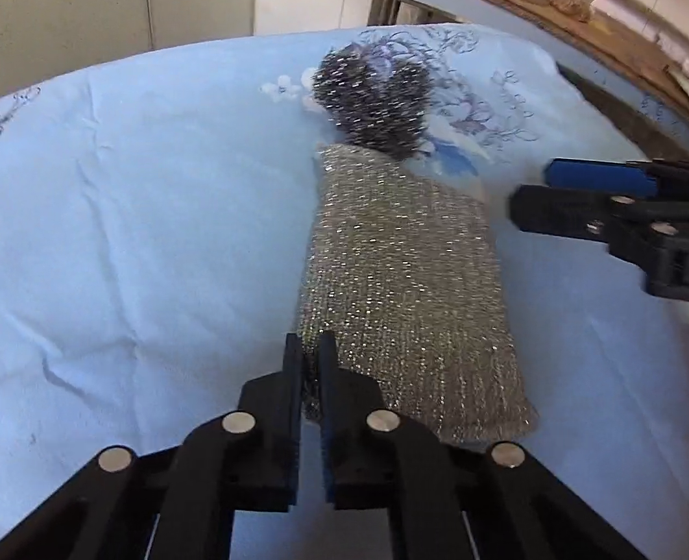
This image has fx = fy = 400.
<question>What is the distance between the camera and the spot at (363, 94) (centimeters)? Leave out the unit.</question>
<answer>17.8</answer>
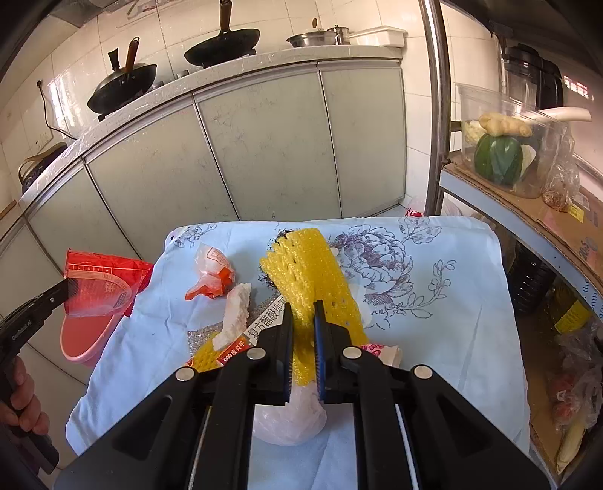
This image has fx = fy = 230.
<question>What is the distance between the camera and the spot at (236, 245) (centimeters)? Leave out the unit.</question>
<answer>33.7</answer>
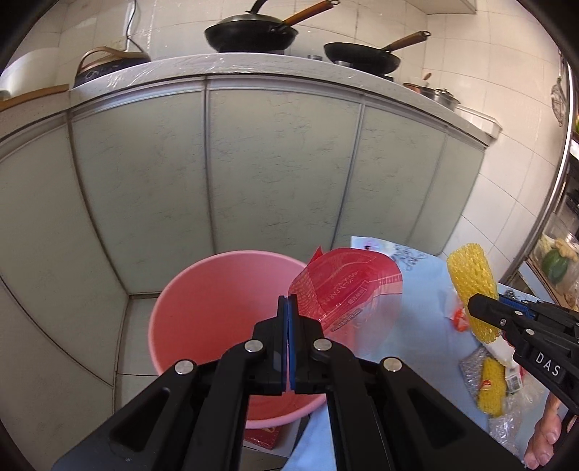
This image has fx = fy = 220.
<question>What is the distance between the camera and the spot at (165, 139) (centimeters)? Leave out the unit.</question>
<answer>42.1</answer>
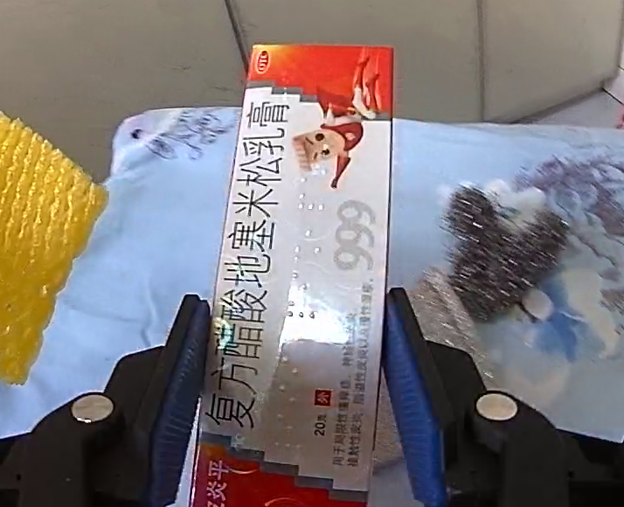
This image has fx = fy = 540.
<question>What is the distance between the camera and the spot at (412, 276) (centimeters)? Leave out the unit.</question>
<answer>28.7</answer>
